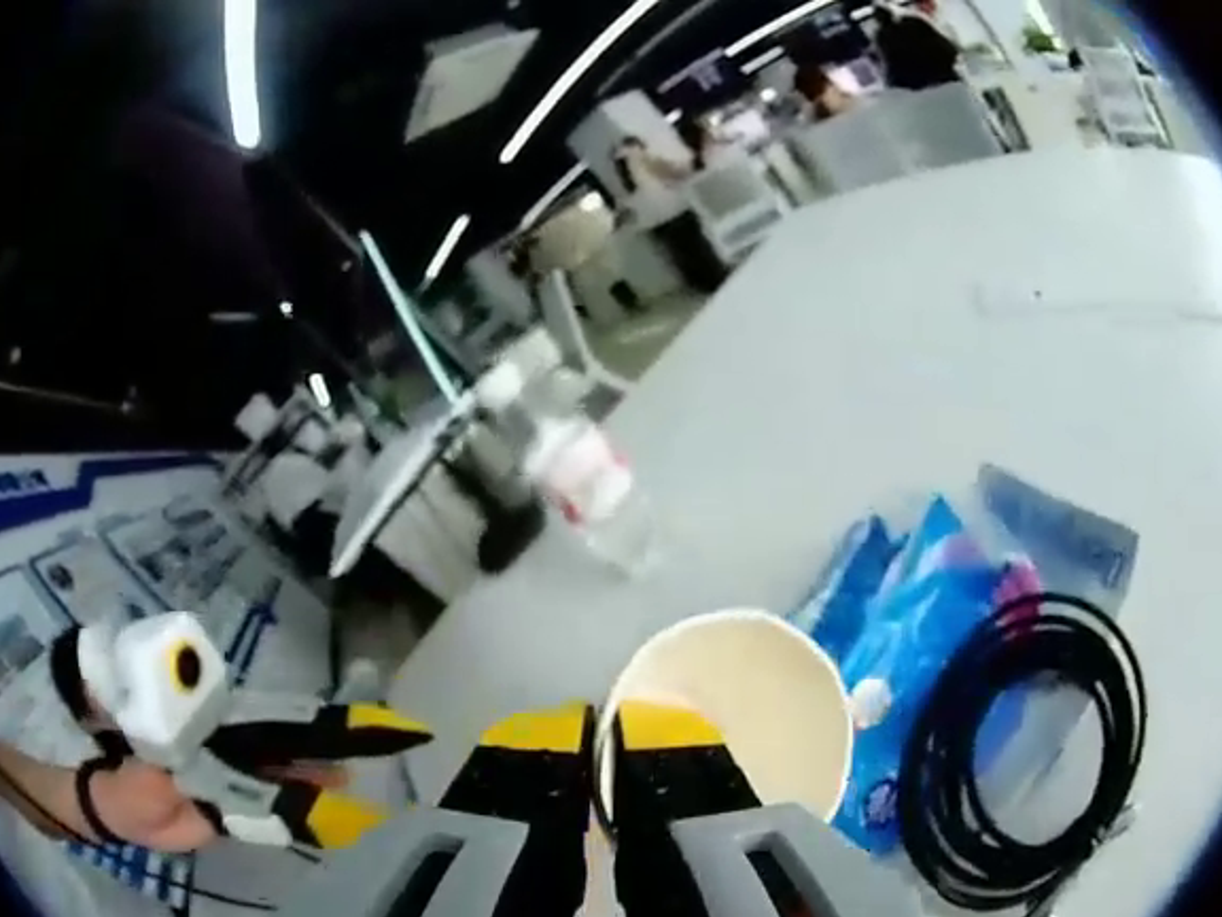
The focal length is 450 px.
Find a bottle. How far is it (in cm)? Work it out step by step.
Location: (571, 461)
Opposite edges: (541, 493), (605, 438)
Apparent size = sqrt((605 - 541)**2 + (493 - 438)**2) = 84 px
Actual size ~ 5.3 cm
Distance = focal length * actual size / apparent size = 450 * 5.3 / 84 = 28.4 cm
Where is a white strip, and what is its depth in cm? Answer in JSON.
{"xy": [525, 136], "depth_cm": 301.8}
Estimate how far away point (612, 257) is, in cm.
380.8
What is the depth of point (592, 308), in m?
4.17
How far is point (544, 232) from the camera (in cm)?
378.2
